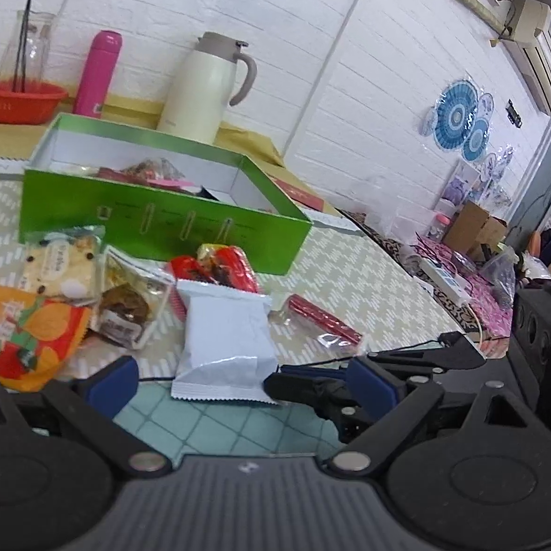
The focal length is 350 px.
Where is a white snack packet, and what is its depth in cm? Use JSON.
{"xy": [228, 357], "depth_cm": 20.8}
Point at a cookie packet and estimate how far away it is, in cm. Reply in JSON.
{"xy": [15, 336], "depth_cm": 16.0}
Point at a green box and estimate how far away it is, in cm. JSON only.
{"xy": [150, 222], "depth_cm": 28.4}
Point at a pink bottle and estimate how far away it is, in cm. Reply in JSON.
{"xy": [106, 45], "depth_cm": 51.0}
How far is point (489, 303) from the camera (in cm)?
102.8
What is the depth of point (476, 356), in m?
0.199
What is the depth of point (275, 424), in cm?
21.4
